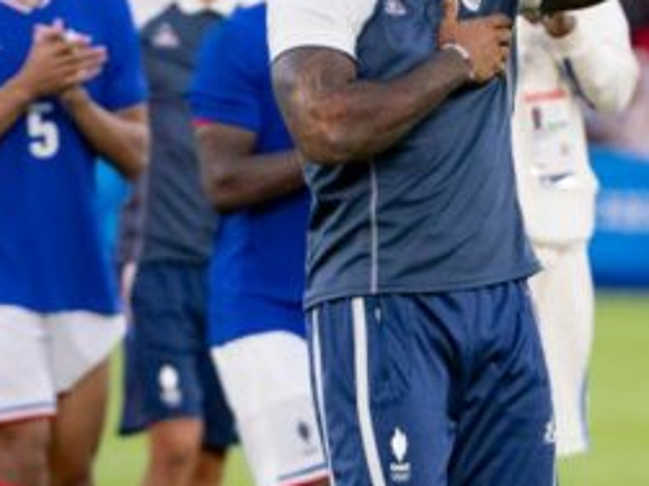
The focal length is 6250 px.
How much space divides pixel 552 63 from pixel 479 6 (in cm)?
524

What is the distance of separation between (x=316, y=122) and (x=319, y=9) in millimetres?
435

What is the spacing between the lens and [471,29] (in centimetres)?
1486

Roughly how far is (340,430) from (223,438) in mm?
7838

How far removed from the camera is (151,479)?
22.7 metres

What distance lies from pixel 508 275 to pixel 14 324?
565 centimetres

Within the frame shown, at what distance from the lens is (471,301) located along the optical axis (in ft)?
49.3

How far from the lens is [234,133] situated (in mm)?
19224

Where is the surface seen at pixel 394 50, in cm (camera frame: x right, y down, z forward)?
(17, -46, 1506)

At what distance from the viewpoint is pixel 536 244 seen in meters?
20.3

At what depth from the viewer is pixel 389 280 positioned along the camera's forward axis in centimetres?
1499

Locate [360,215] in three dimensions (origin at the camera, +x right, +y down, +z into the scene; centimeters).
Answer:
(9, -7, 1509)

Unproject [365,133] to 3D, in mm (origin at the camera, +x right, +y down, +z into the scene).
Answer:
(97, -256, 14593)

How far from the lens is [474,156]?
1514 centimetres

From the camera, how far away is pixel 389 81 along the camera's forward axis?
1483 centimetres

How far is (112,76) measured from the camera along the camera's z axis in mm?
21261

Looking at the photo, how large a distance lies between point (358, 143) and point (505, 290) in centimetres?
76

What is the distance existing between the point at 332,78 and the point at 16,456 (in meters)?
5.97
